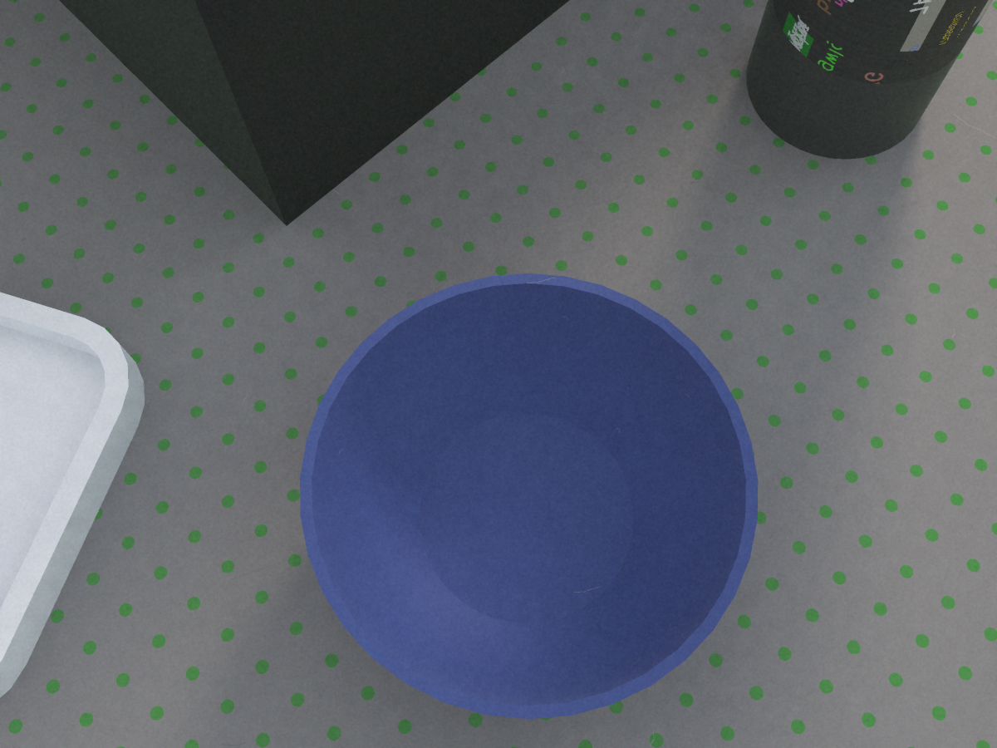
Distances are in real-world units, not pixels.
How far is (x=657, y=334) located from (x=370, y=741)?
133 millimetres

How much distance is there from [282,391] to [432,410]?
0.049 metres

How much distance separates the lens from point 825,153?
0.346m

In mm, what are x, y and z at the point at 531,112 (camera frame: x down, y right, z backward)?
(-87, 11, -356)

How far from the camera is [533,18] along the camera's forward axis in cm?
36.3

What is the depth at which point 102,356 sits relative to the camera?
0.310 metres

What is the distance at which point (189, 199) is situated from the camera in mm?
346

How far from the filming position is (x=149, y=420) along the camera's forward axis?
0.318 m

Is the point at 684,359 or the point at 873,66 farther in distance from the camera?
the point at 873,66

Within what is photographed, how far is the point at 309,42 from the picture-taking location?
11.20 inches

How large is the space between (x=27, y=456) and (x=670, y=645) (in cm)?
19.2

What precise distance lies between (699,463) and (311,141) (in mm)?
148

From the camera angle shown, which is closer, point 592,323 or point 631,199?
point 592,323

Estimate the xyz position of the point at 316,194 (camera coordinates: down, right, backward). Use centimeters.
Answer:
(-5.8, -5.8, -34.2)

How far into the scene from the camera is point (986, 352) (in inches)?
12.69

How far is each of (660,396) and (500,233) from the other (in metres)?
0.081

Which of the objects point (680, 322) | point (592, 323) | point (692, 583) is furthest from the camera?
point (680, 322)

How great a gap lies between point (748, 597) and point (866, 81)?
15.3 centimetres

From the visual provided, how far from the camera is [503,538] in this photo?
0.983 feet

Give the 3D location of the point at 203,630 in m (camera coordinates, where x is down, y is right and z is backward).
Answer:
(0.071, -0.082, -0.296)

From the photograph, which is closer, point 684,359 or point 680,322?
point 684,359

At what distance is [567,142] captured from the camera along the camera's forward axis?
351mm

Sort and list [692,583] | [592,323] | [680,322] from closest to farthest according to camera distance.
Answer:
[692,583]
[592,323]
[680,322]
